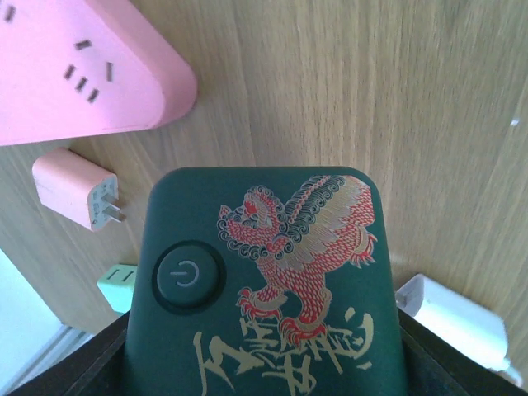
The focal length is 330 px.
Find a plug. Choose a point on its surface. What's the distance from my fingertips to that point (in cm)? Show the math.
Where the fingertips would meet: at (265, 317), depth ≈ 9.5 cm
Plug: at (76, 187), depth ≈ 19.4 cm
Ahead = object depth − fingertip depth = 19.4 − 9.5 = 9.9 cm
Right of the fingertips ≈ -11.4 cm
Down from the fingertips ≈ -4.3 cm
Total distance = √(ahead² + right² + down²) = √(9.9² + (-11.4)² + (-4.3)²) = 15.7 cm
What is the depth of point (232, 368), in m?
0.060
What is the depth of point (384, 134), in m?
0.132
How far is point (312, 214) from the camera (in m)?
0.071
